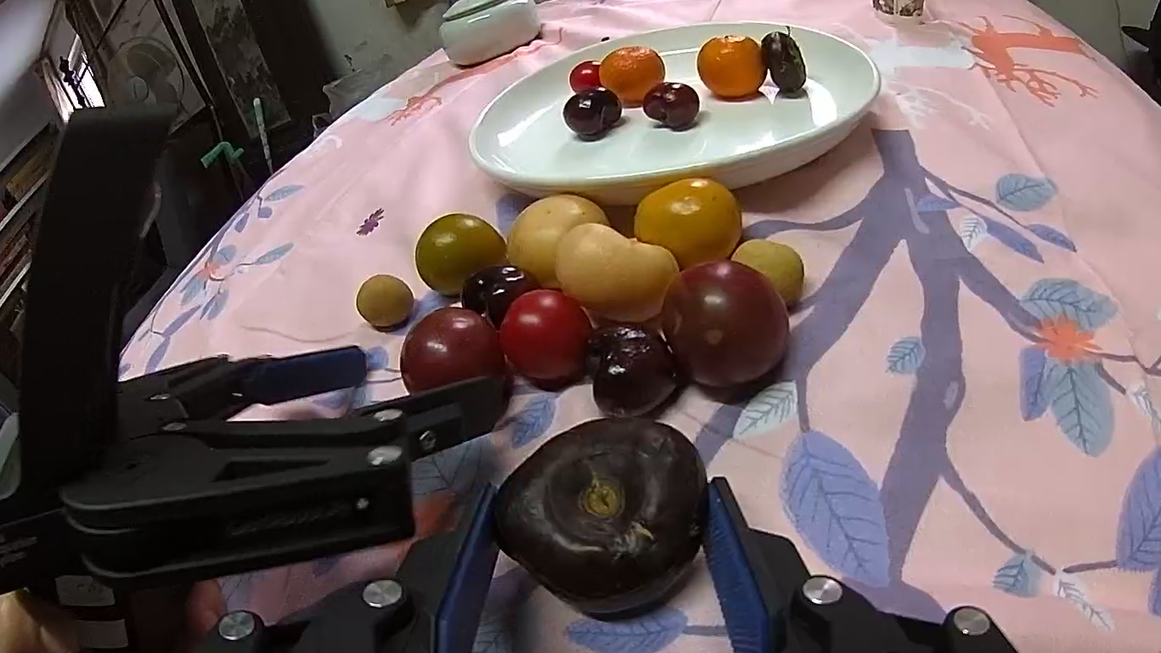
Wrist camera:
(1) If the red cherry tomato at [543, 336] and the large dark purple fruit at [604, 512] swapped places, would the red cherry tomato at [543, 336] end up closer to the camera than it is now?
a: no b: yes
Solution: b
(2) If the true camera distance of the large dark purple fruit at [604, 512] were mistakenly recorded as the distance of the red cherry tomato at [543, 336], would the recorded value for the red cherry tomato at [543, 336] be too low or too high?
a: too low b: too high
Solution: a
